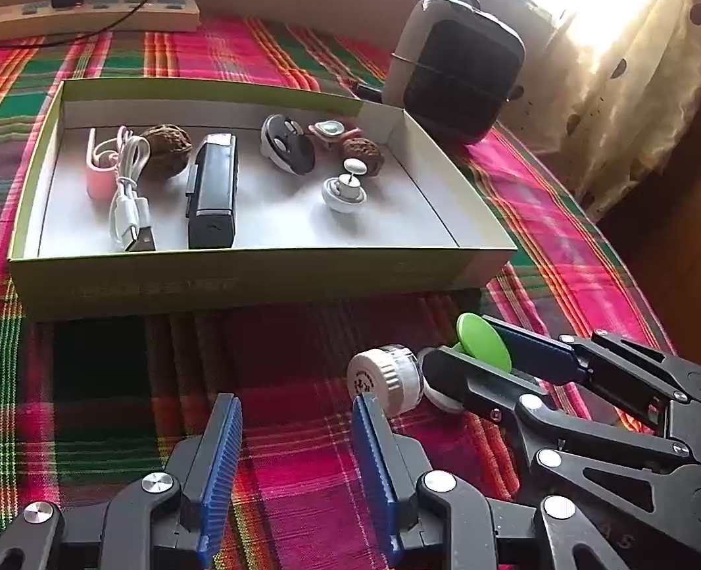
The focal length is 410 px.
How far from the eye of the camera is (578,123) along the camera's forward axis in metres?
0.712

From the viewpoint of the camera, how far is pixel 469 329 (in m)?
0.164

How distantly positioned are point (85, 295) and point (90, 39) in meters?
0.349

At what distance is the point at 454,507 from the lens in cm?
7.0

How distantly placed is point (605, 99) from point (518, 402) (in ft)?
2.768

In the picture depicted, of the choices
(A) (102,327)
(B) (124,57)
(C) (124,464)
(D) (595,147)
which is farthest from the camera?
(D) (595,147)

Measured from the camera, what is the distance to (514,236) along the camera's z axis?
31.3 cm

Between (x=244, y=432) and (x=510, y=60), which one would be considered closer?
(x=244, y=432)

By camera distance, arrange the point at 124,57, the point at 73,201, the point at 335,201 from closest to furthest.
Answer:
the point at 73,201
the point at 335,201
the point at 124,57

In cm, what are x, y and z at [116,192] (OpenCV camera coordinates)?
(-10.2, -4.2, 15.4)

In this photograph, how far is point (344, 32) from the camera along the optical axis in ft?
1.807

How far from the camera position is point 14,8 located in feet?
0.831

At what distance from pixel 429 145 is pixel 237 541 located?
10.36 inches

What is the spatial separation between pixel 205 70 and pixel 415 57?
0.603 ft

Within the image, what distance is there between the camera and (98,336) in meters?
0.132

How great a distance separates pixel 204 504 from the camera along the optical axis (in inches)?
2.68

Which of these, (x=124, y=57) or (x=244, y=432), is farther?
(x=124, y=57)

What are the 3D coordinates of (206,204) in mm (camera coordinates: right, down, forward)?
(-59, -34, 157)

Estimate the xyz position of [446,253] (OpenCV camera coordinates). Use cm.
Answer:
(4.7, -1.5, 19.1)

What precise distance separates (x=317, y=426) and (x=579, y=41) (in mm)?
886

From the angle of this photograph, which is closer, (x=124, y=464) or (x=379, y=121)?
(x=124, y=464)

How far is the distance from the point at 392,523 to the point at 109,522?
55 mm

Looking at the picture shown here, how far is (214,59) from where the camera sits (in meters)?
0.325
